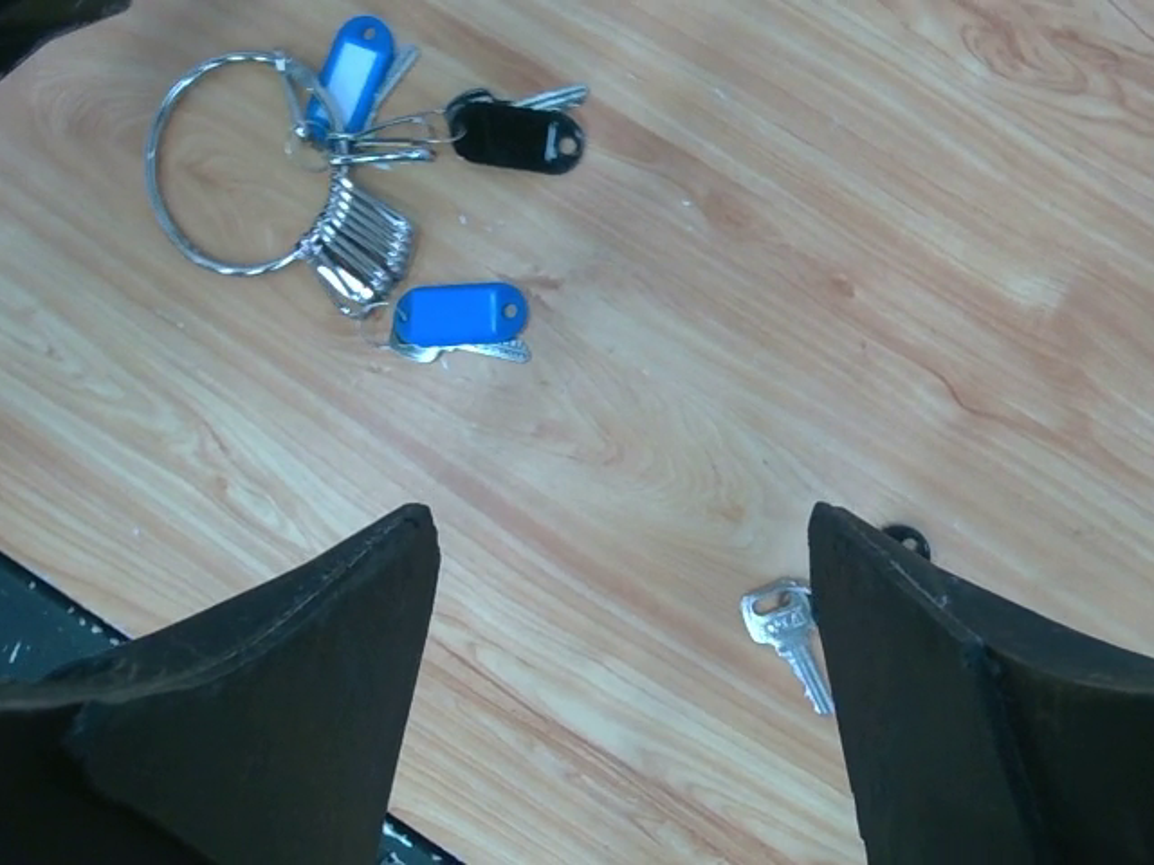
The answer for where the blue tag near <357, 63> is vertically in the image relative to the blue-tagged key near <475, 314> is up.
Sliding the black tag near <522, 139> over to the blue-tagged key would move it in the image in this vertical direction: down.
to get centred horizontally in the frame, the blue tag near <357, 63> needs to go right.
